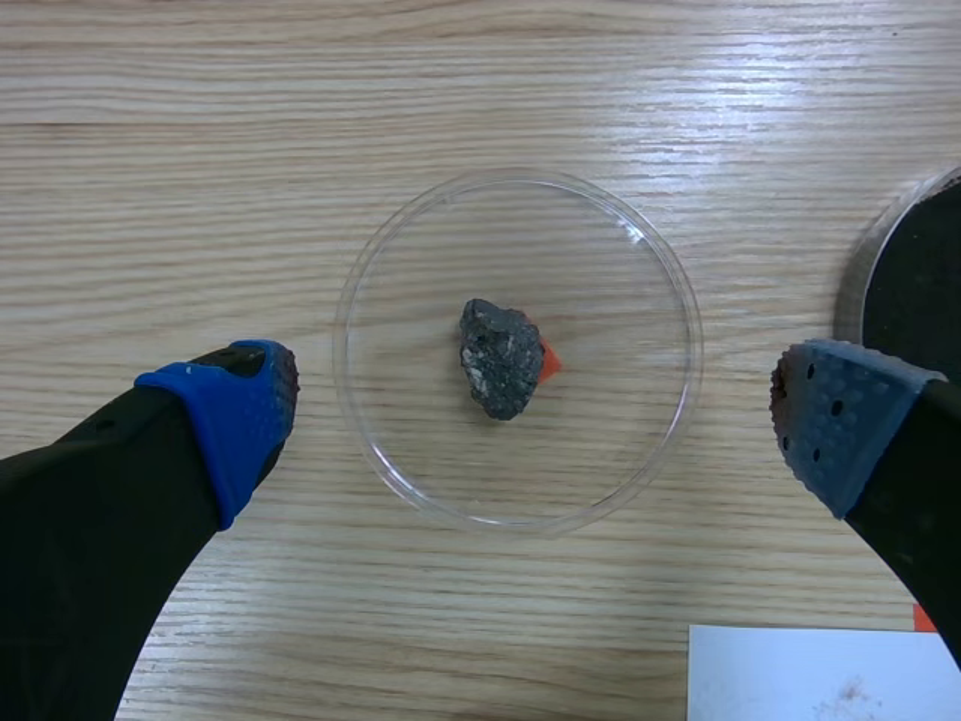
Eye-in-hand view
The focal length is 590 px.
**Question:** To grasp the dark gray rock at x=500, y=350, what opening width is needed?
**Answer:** About 20 millimetres

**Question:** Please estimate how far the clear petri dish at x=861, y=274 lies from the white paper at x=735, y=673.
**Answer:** About 107 millimetres

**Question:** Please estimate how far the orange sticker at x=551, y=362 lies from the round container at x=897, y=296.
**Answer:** About 85 millimetres

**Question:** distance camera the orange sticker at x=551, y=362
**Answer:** About 154 millimetres

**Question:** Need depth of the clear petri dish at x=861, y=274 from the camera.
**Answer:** About 144 millimetres

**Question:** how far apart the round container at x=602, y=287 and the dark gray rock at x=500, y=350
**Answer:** About 33 millimetres

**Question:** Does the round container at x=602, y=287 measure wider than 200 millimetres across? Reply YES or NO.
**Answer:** NO

